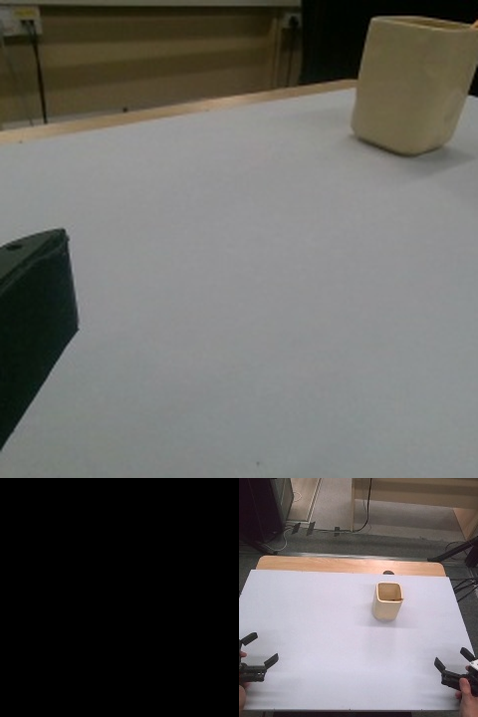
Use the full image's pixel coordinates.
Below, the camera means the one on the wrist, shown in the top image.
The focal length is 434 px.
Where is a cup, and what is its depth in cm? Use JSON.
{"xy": [417, 82], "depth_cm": 37.1}
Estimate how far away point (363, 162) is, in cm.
39.2
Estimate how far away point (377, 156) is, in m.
0.406
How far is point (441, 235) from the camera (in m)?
0.293
